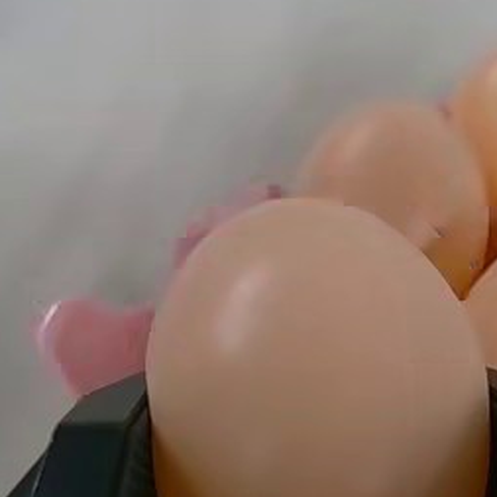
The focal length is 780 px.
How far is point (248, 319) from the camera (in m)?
0.078
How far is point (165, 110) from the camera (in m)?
0.208
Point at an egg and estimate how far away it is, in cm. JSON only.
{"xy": [317, 372], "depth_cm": 7.6}
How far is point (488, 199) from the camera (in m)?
0.146
